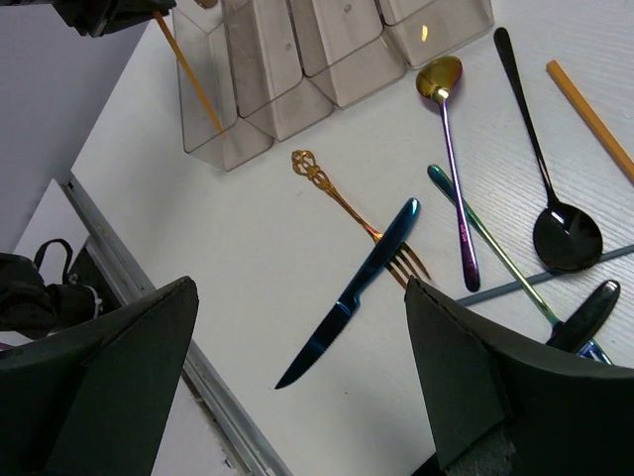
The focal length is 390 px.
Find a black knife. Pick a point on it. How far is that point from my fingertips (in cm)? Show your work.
Where the fingertips would meet: at (300, 287), depth ≈ 14.9 cm
Black knife: at (347, 304), depth ≈ 34.2 cm
Forward = object depth - fingertip depth = 34.2 - 14.9 = 19.3 cm
Right of the fingertips ≈ 3.3 cm
Down from the fingertips ≈ 3.7 cm
Total distance = sqrt(forward^2 + right^2 + down^2) = sqrt(19.3^2 + 3.3^2 + 3.7^2) = 19.9 cm
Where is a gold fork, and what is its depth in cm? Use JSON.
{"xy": [304, 163], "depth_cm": 40.1}
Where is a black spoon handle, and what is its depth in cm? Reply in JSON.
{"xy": [502, 40], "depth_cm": 31.6}
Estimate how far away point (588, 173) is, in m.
0.27
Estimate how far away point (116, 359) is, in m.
0.09
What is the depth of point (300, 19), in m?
0.44
